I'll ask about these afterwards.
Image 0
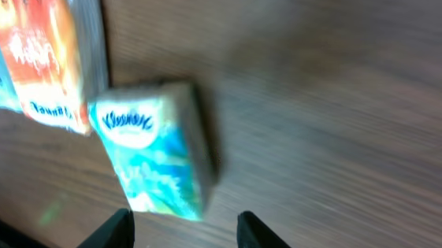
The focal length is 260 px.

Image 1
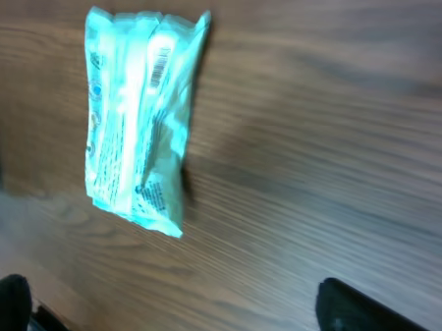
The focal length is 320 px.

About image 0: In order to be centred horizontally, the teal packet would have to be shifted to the right.
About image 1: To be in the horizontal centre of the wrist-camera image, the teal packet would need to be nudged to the right.
